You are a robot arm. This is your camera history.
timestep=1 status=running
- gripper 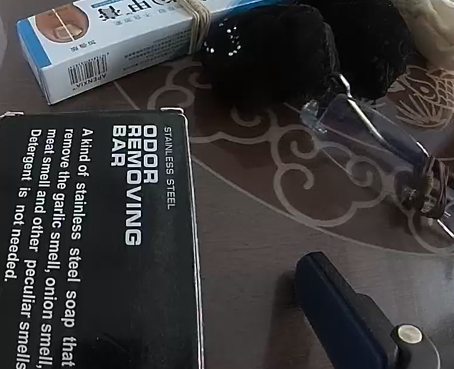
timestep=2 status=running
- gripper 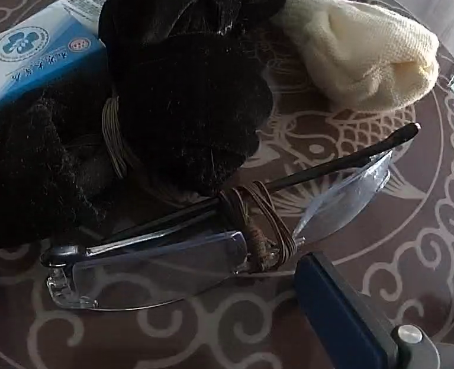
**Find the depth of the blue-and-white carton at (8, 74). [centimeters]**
~11.6 cm.

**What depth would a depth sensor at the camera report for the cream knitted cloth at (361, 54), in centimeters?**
~13.2 cm.

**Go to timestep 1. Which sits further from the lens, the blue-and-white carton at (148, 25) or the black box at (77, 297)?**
The blue-and-white carton.

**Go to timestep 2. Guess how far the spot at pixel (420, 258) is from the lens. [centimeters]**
~14.0 cm.

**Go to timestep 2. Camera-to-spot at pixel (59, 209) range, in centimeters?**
~8.9 cm.

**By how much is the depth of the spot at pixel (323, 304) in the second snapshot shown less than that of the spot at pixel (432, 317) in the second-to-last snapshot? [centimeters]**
2.7 cm.

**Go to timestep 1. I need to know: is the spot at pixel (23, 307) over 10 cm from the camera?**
No.

